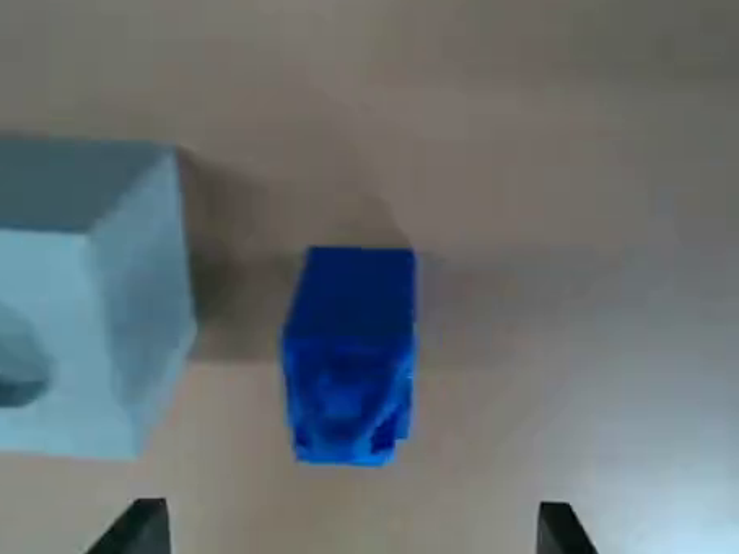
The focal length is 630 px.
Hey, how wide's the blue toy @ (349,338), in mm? About 44 mm
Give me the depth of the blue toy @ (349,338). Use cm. About 21.0 cm
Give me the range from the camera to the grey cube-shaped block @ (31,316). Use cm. About 19.6 cm
